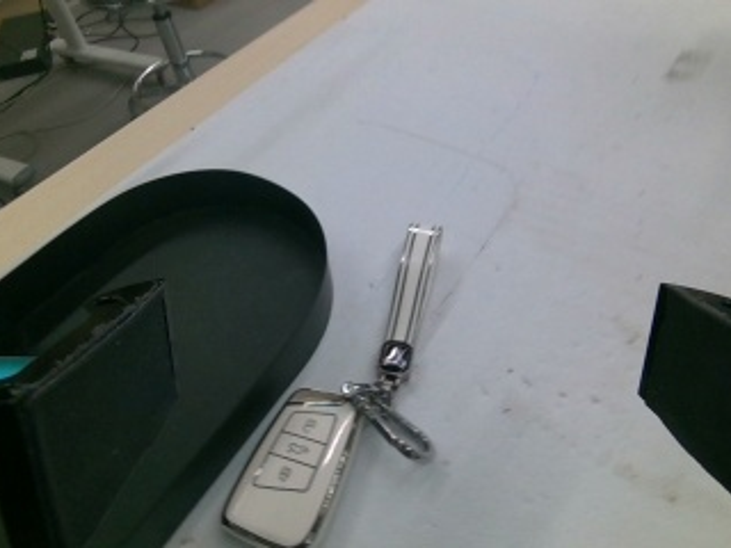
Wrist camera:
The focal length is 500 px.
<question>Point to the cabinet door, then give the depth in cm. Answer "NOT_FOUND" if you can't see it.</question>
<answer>NOT_FOUND</answer>
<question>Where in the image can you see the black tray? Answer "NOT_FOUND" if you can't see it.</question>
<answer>x=218, y=275</answer>
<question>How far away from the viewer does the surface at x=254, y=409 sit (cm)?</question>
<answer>~21.7 cm</answer>
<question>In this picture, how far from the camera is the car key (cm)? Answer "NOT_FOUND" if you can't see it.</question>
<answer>~20.0 cm</answer>
